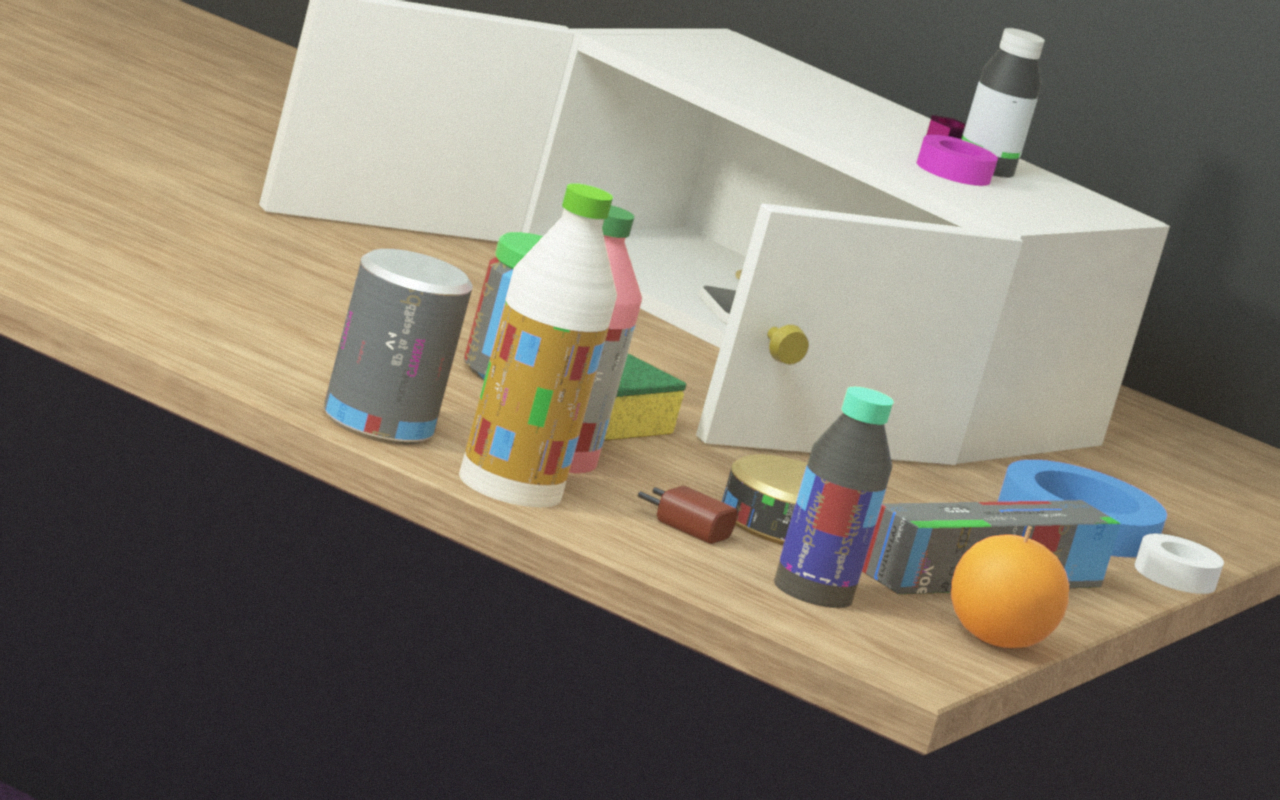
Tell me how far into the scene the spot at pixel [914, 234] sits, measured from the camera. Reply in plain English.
3.16 meters or so.
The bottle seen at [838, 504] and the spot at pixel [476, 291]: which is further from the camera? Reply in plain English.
The farther one is the spot at pixel [476, 291].
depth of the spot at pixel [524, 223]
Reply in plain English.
About 3.50 meters from the camera.
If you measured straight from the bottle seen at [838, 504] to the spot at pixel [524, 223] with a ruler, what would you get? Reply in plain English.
0.69 meters or so.
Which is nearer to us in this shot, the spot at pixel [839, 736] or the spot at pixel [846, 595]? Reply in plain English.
The spot at pixel [846, 595].
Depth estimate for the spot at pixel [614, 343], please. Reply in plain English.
Somewhere near 2.99 meters.
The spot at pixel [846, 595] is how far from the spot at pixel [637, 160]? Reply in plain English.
Somewhere around 0.75 meters.
